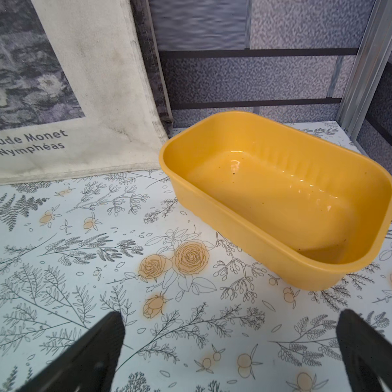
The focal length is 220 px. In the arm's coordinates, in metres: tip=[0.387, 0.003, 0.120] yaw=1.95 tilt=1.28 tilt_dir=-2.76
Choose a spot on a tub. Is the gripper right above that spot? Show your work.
Tub: at (250, 247)
Going straight down, the gripper lands at: (230, 378)
Error right in the picture ≈ 0.021 m
Error up in the picture ≈ 0.095 m
Picture right, in the arm's axes = (cos(yaw), sin(yaw)) = (cos(1.95), sin(1.95)) = (-0.370, 0.929)
Picture up, in the arm's axes = (-sin(yaw), cos(yaw)) = (-0.929, -0.370)
Move = error right * picture right + error up * picture up = 0.021 * (-0.370, 0.929) + 0.095 * (-0.929, -0.370) = (-0.096, -0.016) m
New position = tip + move = (0.387, 0.003) + (-0.096, -0.016) = (0.291, -0.013) m
Length of the move = sqrt((-0.096)^2 + (-0.016)^2) = 0.097 m
Lined up (within 0.02 m)? 0.097 >= 0.02, so no
